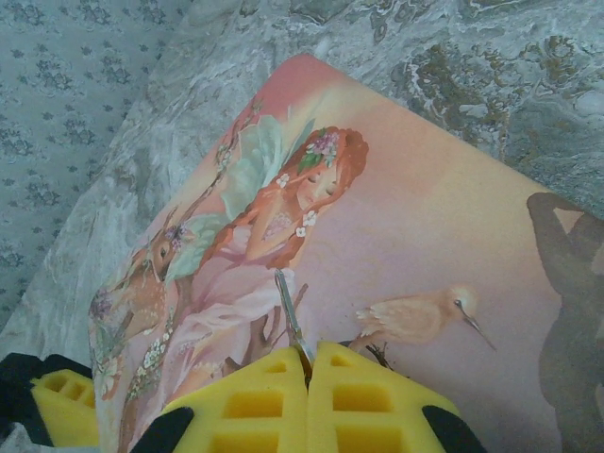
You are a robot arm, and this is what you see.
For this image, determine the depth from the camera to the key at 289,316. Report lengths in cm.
11 centimeters.
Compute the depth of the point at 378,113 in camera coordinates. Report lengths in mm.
122 millimeters.
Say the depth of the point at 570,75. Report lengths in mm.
173 millimeters.
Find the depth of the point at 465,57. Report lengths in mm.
215 millimeters.
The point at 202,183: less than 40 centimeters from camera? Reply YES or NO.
YES.
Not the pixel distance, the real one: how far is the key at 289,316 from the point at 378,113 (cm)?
7 centimeters.
